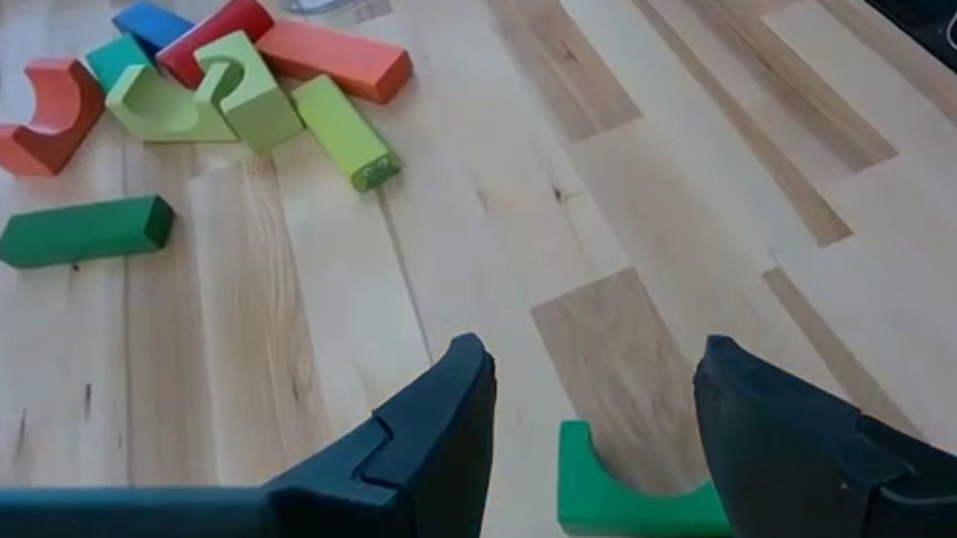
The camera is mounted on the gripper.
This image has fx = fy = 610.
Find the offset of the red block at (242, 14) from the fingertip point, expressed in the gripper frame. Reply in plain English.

176mm to the left, 70mm up and 270mm forward, relative to the hand.

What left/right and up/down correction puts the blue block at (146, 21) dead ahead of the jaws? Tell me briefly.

Correction is 247mm to the left and 67mm up.

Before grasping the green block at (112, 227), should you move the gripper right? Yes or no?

No.

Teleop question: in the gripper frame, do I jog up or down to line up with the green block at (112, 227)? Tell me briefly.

Move down.

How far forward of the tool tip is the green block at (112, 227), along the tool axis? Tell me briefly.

About 172mm.

